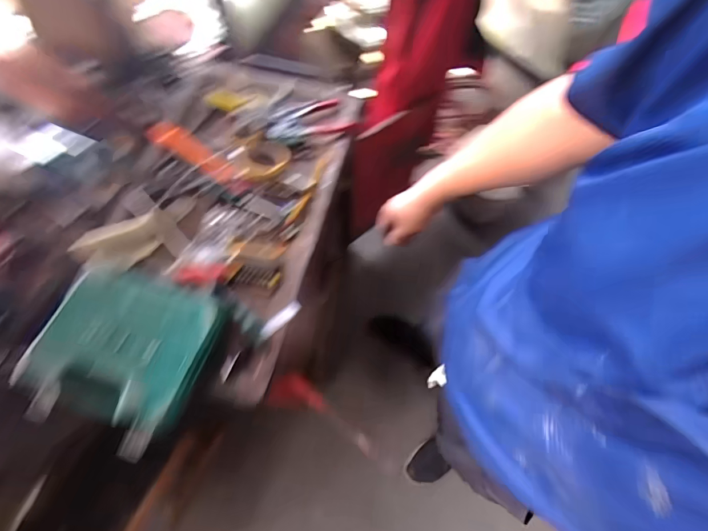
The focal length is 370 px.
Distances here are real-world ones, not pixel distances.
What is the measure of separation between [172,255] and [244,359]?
24.4cm

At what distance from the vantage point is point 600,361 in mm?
200

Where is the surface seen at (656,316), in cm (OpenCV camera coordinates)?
(14.2, 2.4, 17.5)

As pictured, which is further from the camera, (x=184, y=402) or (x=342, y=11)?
(x=342, y=11)

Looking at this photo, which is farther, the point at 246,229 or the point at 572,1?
the point at 572,1

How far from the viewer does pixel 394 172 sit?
5.230 feet

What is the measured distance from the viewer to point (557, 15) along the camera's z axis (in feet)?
5.349

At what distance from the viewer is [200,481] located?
128.2 centimetres

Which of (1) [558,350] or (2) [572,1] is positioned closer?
(1) [558,350]

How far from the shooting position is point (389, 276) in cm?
149.6

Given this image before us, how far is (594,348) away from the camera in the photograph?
0.674ft

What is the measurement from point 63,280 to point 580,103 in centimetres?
102.1

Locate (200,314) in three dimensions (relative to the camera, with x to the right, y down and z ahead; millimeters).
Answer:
(-254, 81, 614)

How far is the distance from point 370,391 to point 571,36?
6.123 feet

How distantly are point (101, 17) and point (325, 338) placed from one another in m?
1.245

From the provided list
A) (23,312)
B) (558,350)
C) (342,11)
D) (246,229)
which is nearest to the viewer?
(558,350)

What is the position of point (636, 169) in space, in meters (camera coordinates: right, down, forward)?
(0.150, -0.051, 0.198)

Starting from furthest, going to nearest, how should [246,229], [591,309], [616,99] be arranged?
[246,229], [616,99], [591,309]

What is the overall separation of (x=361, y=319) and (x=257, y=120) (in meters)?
0.983

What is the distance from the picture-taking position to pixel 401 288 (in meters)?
1.529

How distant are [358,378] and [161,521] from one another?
0.834 metres

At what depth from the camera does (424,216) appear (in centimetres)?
58.7

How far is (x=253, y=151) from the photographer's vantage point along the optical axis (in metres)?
0.744
